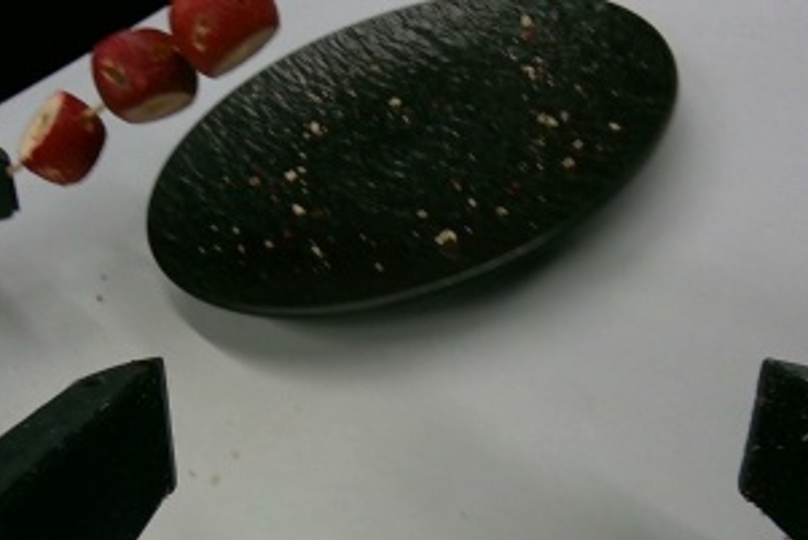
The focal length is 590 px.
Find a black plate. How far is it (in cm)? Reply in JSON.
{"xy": [420, 149], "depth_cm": 23.3}
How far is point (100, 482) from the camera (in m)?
0.070
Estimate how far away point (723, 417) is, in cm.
13.7
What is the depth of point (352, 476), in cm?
15.5
